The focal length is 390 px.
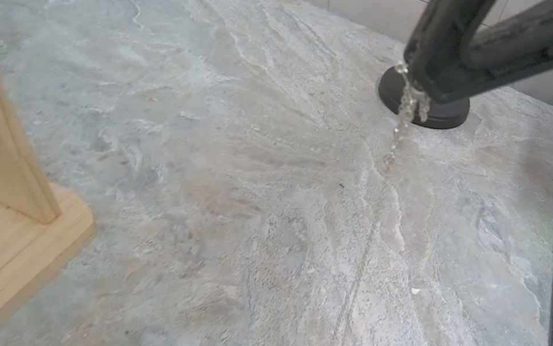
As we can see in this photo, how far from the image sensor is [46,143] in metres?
0.35

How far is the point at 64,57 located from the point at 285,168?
0.26 m

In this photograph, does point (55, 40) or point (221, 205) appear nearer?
point (221, 205)

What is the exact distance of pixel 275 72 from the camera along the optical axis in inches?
18.32

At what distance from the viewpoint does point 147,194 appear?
0.32m

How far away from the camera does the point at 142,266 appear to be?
27.6 centimetres

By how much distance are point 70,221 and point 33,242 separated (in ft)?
0.07

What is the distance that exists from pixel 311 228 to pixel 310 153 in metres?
0.09

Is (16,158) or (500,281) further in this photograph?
(500,281)

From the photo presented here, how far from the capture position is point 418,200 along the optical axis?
1.096ft

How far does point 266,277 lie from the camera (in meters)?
0.27

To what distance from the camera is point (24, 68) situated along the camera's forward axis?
0.42 m

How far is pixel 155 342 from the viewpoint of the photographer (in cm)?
24.1

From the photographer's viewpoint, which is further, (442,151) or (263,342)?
(442,151)

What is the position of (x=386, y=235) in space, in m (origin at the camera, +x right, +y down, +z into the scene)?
(0.091, 0.049, 0.303)

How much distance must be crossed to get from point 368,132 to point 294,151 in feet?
0.29

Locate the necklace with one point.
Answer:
[403, 109]

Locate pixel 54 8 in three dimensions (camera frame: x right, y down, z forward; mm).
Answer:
(-247, -177, 512)
